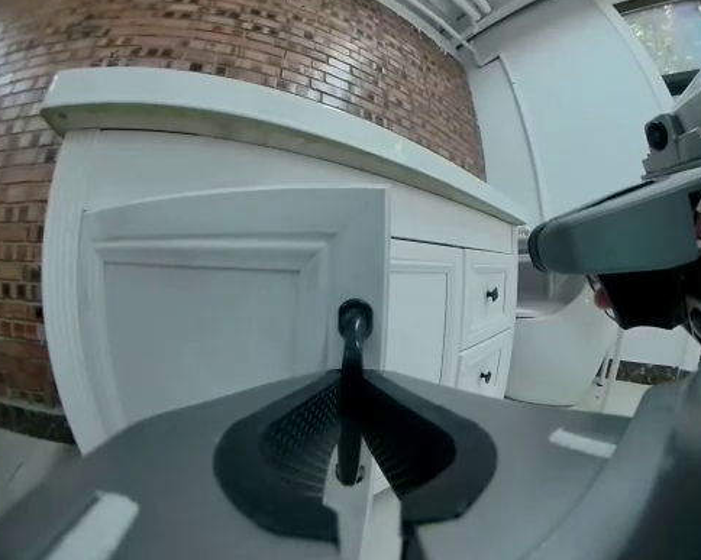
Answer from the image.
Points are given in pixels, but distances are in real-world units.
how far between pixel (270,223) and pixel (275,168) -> 139mm.
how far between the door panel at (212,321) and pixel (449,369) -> 440mm.
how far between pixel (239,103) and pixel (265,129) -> 38mm.
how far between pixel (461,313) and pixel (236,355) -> 420mm.
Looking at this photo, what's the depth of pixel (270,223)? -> 132mm.
